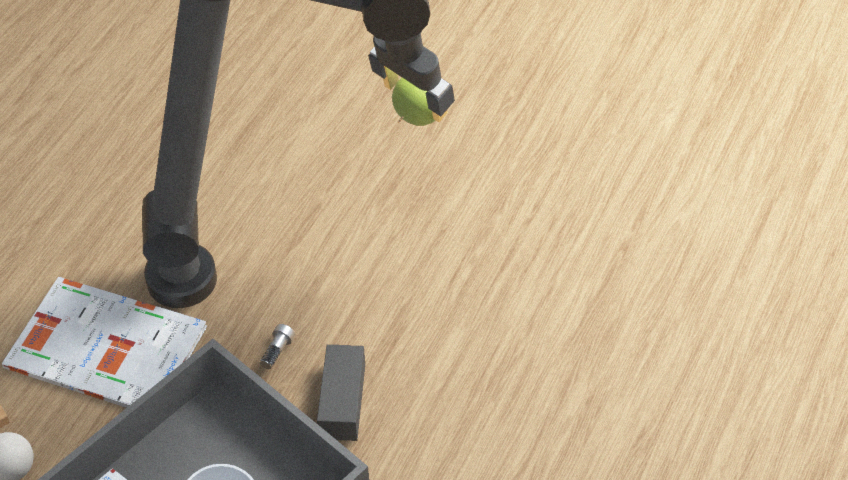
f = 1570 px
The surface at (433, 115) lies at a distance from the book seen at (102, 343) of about 0.59 m.
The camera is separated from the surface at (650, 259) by 2.33 m.
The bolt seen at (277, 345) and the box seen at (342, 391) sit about 0.14 m from each other.
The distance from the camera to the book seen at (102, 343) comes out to 2.24 m.
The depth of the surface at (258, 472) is 2.11 m.
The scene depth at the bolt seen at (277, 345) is 2.21 m.
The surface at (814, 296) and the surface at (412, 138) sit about 0.67 m from each other.
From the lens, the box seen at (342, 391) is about 2.13 m away.
